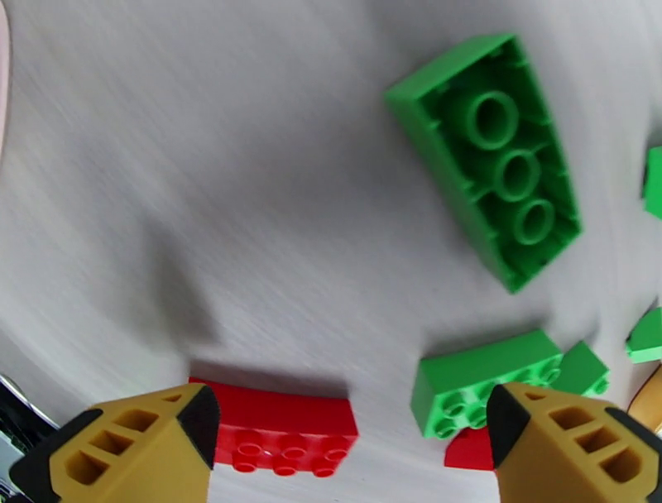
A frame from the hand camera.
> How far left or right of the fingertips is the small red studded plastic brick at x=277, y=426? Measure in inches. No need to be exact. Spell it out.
left by one inch
